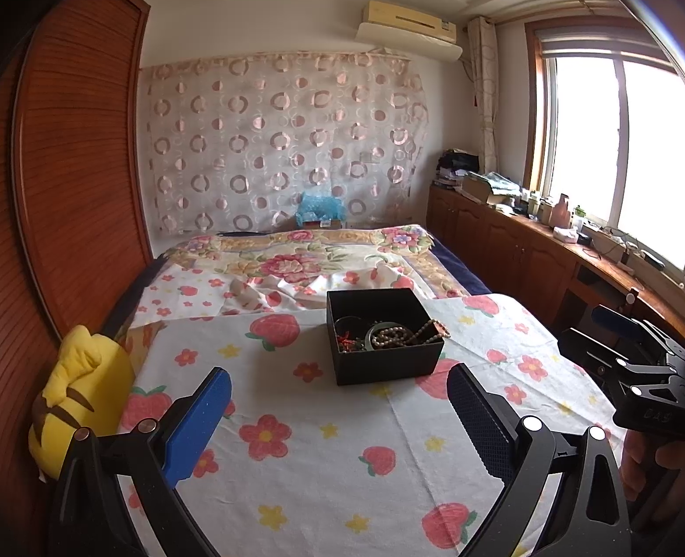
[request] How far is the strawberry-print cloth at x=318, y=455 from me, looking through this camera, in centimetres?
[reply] Around 22.2 cm
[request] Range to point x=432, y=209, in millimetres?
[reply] Around 2235 mm
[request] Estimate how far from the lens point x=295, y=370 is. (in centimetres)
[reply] Around 32.1 cm
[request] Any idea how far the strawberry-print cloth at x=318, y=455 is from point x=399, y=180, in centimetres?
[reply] Around 219.6 cm
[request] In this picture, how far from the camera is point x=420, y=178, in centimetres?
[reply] Around 216.2 cm
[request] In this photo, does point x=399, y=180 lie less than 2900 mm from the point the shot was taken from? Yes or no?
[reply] Yes
